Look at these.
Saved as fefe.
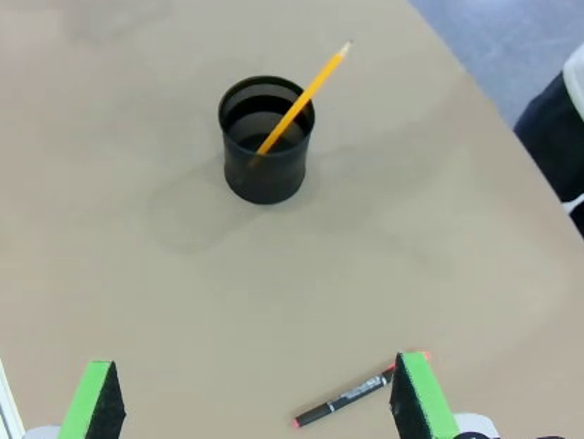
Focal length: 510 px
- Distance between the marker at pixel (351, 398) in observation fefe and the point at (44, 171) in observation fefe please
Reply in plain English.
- The 3D distance between the marker at pixel (351, 398) in observation fefe and the point at (44, 171) in observation fefe comes to 38.7 cm.
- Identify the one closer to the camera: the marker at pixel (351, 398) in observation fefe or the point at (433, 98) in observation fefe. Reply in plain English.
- Between the marker at pixel (351, 398) in observation fefe and the point at (433, 98) in observation fefe, the one closer to the camera is the marker at pixel (351, 398) in observation fefe.
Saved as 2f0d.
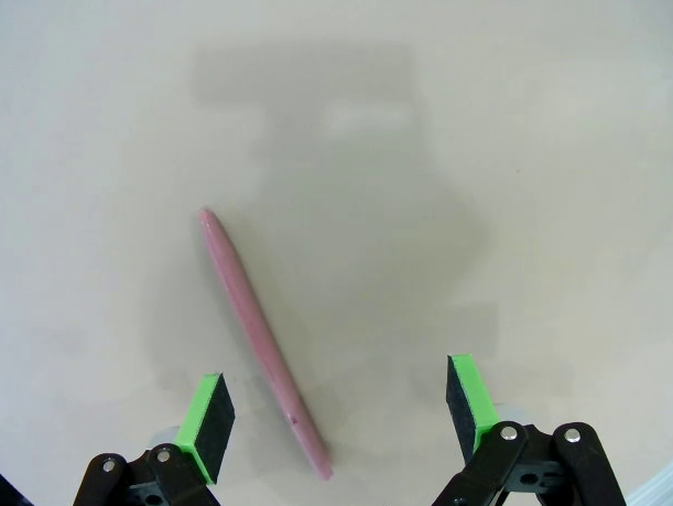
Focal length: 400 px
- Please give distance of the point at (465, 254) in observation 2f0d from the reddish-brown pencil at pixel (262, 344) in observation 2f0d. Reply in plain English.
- Straight-line distance, the point at (465, 254) in observation 2f0d to the reddish-brown pencil at pixel (262, 344) in observation 2f0d: 9.2 cm.
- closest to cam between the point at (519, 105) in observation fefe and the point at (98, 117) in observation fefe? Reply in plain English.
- Out of the point at (519, 105) in observation fefe and the point at (98, 117) in observation fefe, closest to the camera is the point at (98, 117) in observation fefe.
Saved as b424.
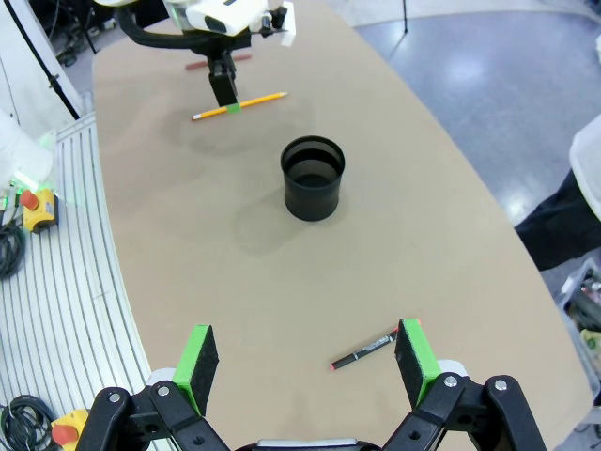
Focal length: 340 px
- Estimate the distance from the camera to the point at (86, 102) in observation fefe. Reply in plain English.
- In camera coordinates, the point at (86, 102) in observation fefe has a depth of 53.9 cm.
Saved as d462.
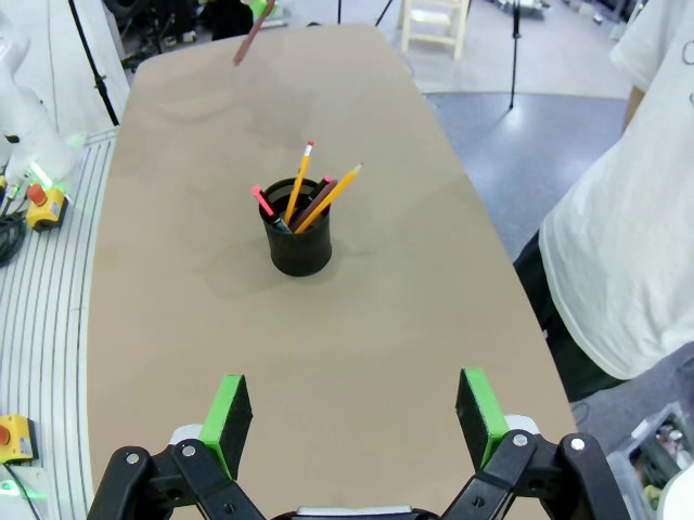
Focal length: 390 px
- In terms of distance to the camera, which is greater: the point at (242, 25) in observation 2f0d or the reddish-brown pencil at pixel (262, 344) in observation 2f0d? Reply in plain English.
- Of the point at (242, 25) in observation 2f0d and the reddish-brown pencil at pixel (262, 344) in observation 2f0d, the more remote from the camera is the reddish-brown pencil at pixel (262, 344) in observation 2f0d.
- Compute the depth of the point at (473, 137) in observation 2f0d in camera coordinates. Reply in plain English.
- The point at (473, 137) in observation 2f0d has a depth from the camera of 14.3 cm.
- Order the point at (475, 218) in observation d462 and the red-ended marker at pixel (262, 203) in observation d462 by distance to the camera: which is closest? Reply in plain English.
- Of the point at (475, 218) in observation d462 and the red-ended marker at pixel (262, 203) in observation d462, the shallower in depth is the red-ended marker at pixel (262, 203) in observation d462.
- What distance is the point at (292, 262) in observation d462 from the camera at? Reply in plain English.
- The distance between the camera and the point at (292, 262) in observation d462 comes out to 48.6 cm.
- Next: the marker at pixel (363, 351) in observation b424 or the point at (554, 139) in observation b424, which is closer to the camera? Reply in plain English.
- The marker at pixel (363, 351) in observation b424 and the point at (554, 139) in observation b424 differ in depth, and the closer of them is the marker at pixel (363, 351) in observation b424.
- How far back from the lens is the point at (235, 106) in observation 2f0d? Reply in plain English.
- The distance between the lens and the point at (235, 106) in observation 2f0d is 13.8 cm.
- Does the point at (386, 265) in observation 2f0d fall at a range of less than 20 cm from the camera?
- Yes.
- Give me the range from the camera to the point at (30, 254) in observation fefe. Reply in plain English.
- From the lens, the point at (30, 254) in observation fefe is about 46.6 cm away.
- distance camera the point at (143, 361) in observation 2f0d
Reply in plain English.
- Measured from the camera, the point at (143, 361) in observation 2f0d is 17.0 cm away.
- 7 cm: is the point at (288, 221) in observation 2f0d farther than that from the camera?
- Yes.
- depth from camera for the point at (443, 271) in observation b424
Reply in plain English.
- The point at (443, 271) in observation b424 appears at a camera distance of 47.2 cm.
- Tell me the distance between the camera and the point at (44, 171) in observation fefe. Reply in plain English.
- The distance from the camera to the point at (44, 171) in observation fefe is 50.3 cm.
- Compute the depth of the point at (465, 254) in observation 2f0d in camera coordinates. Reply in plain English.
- Relative to the camera, the point at (465, 254) in observation 2f0d sits at a depth of 15.7 cm.
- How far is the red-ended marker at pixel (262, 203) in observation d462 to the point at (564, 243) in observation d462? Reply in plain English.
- As the crow flies, the red-ended marker at pixel (262, 203) in observation d462 to the point at (564, 243) in observation d462 is 50.3 cm.
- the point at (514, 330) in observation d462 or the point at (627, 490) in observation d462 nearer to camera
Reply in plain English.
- Of the point at (514, 330) in observation d462 and the point at (627, 490) in observation d462, the lower depth value goes to the point at (514, 330) in observation d462.
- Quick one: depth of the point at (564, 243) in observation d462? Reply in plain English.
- The distance from the camera to the point at (564, 243) in observation d462 is 61.0 cm.
